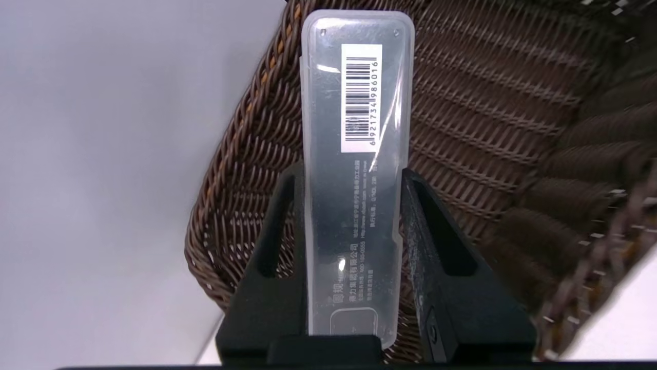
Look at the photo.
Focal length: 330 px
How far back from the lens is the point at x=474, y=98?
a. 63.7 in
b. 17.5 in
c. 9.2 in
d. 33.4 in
c
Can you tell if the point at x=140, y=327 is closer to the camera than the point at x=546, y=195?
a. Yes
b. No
b
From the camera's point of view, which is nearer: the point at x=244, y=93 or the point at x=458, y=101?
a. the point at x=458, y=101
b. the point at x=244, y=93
b
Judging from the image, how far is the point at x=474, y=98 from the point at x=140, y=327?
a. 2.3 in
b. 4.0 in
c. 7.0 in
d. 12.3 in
d
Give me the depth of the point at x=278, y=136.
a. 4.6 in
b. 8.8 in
b
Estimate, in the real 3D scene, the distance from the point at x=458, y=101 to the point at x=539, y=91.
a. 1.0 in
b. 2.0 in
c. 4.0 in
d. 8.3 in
b
